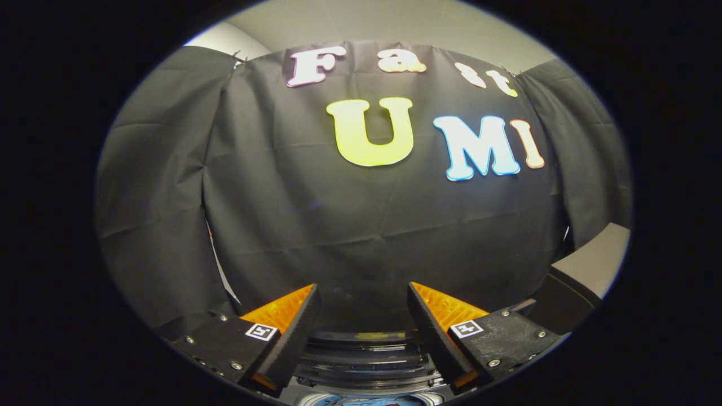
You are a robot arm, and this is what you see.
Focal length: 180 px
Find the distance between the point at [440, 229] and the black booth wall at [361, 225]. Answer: About 28.8cm, straight-line.
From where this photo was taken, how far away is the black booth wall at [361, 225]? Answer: 61.6cm from the camera.
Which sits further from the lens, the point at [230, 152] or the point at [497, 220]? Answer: The point at [497, 220], by depth.
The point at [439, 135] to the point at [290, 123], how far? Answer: Somewhere around 56.5cm.
